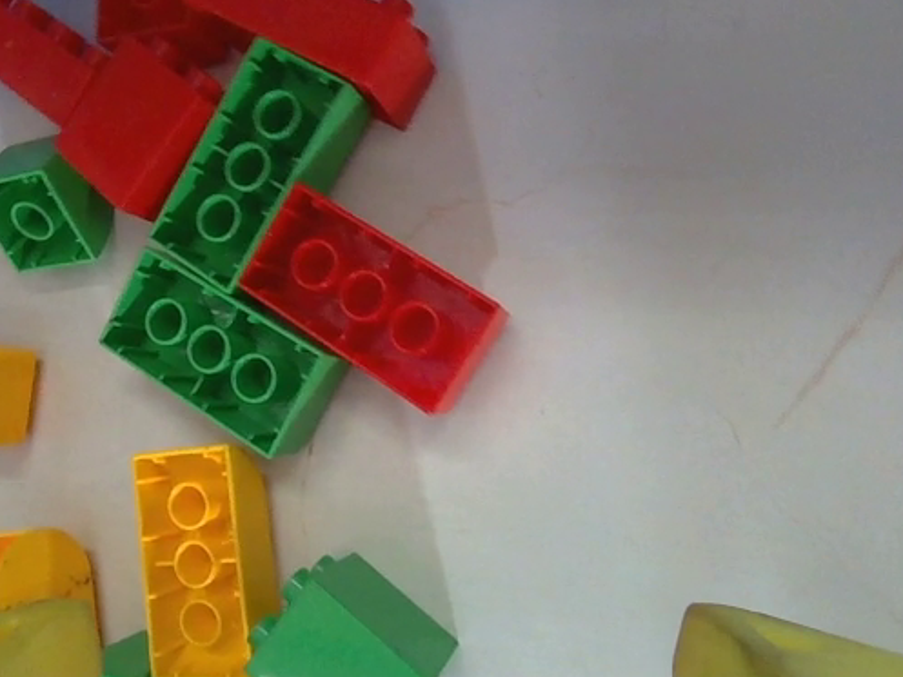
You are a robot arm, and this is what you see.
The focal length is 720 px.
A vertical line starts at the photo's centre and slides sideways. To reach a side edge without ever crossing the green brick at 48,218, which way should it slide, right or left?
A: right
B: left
A
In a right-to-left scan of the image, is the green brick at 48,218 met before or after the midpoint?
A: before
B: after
B
